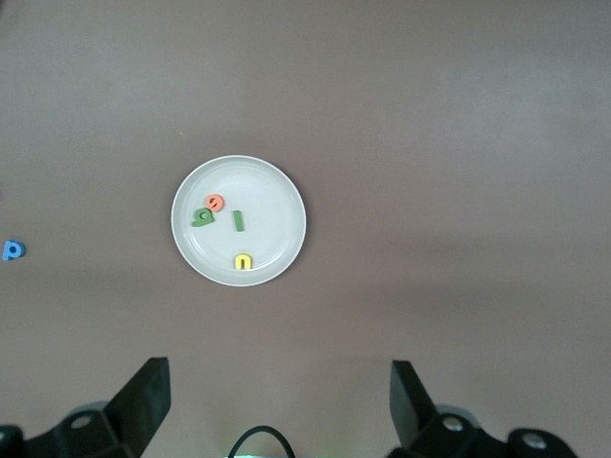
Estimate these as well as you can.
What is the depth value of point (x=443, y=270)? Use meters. 0.606
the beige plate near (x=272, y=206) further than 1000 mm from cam No.
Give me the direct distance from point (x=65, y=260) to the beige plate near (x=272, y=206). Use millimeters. 341
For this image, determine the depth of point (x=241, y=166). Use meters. 0.558
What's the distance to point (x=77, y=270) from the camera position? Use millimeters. 600
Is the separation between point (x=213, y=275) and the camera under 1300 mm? Yes.
